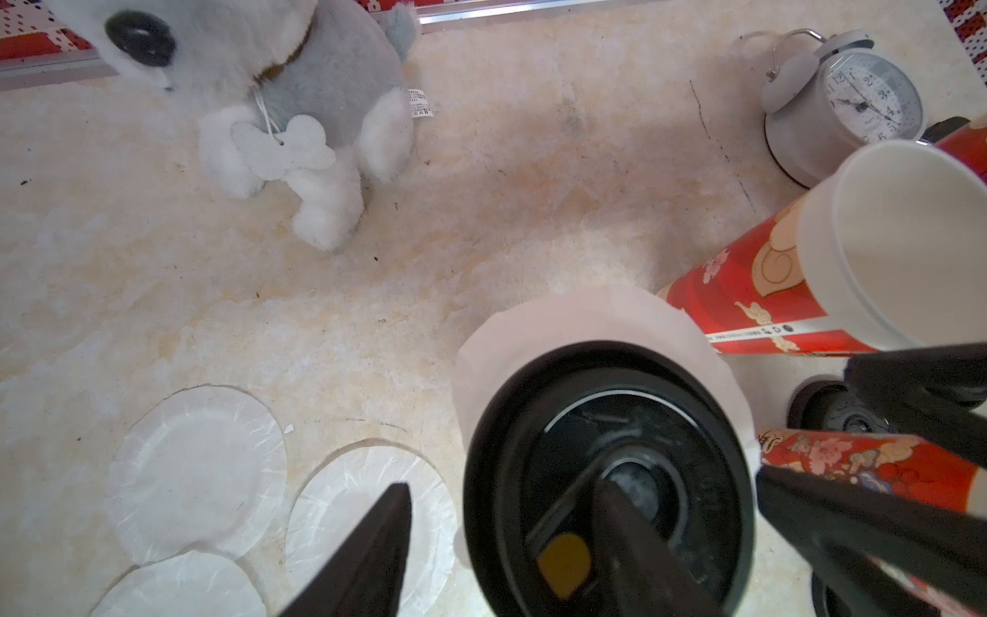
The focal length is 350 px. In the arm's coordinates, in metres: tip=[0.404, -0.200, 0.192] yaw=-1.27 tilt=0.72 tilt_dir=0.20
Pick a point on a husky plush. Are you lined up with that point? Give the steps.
Husky plush: at (262, 62)
Where the gripper would land, going straight down: (499, 500)
Offset right in the picture ≈ -0.109 m
Offset up in the picture ≈ 0.172 m
Picture right, in the arm's axes = (cos(yaw), sin(yaw)) = (cos(-1.27), sin(-1.27)) = (0.296, -0.955)
Picture up, in the arm's axes = (-sin(yaw), cos(yaw)) = (0.955, 0.296)
Move = offset right × picture right + offset up × picture up = -0.109 × (0.296, -0.955) + 0.172 × (0.955, 0.296) = (0.132, 0.155) m
New position = tip + move = (0.404, -0.200) + (0.132, 0.155) = (0.536, -0.045) m
Distance to move = √(0.132² + 0.155²) = 0.204 m
Lined up (within 0.02 m)? 0.204 ≥ 0.02, so no
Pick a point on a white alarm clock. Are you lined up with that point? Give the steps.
White alarm clock: at (841, 101)
Where the gripper would land, going straight down: (499, 500)
Offset right in the picture ≈ 0.320 m
Offset up in the picture ≈ 0.265 m
Picture right, in the arm's axes = (cos(yaw), sin(yaw)) = (cos(-1.27), sin(-1.27)) = (0.296, -0.955)
Picture up, in the arm's axes = (-sin(yaw), cos(yaw)) = (0.955, 0.296)
Move = offset right × picture right + offset up × picture up = 0.320 × (0.296, -0.955) + 0.265 × (0.955, 0.296) = (0.348, -0.227) m
New position = tip + move = (0.404, -0.200) + (0.348, -0.227) = (0.752, -0.427) m
Distance to move = √(0.348² + (-0.227)²) = 0.415 m
Lined up (within 0.02 m)? 0.415 ≥ 0.02, so no
